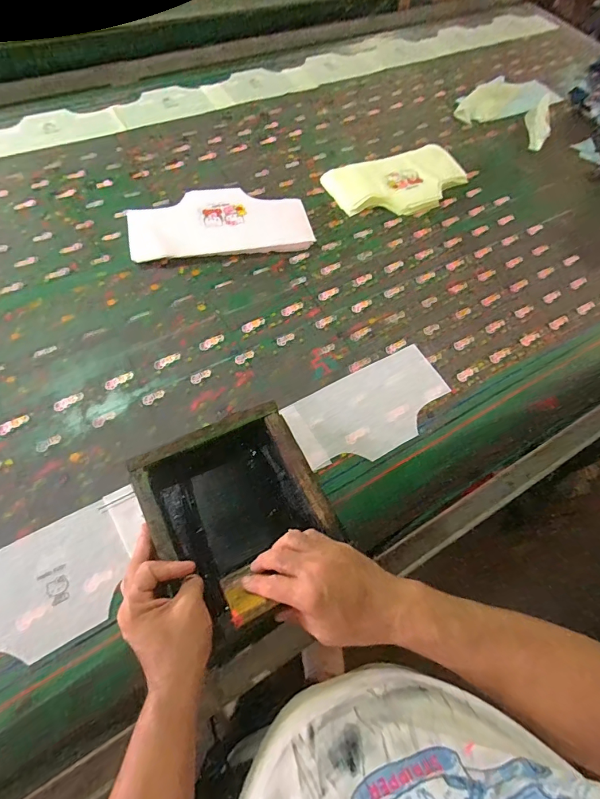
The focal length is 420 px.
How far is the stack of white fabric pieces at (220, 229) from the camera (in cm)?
80.3
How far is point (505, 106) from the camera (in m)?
1.083
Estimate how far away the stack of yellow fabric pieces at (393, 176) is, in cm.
90.9
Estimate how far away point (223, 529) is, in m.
0.499
